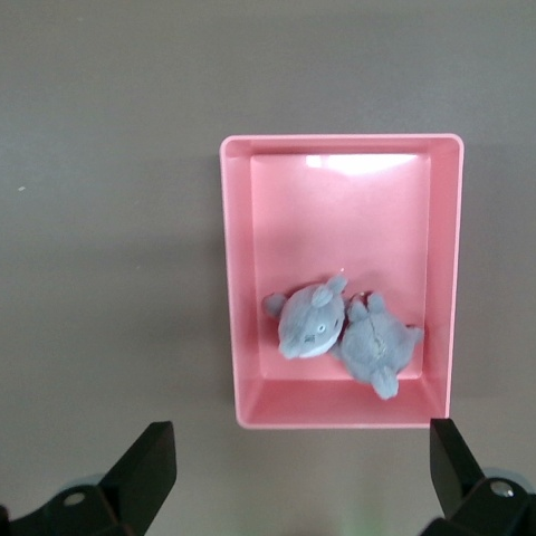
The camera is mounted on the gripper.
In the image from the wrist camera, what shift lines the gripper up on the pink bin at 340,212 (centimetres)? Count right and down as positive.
[2.6, -8.6]
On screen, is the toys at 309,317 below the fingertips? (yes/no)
no
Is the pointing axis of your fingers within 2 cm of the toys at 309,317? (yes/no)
no
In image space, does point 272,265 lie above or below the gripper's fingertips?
above
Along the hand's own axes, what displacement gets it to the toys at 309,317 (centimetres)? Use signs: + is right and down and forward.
[-0.9, 3.0, 31.7]
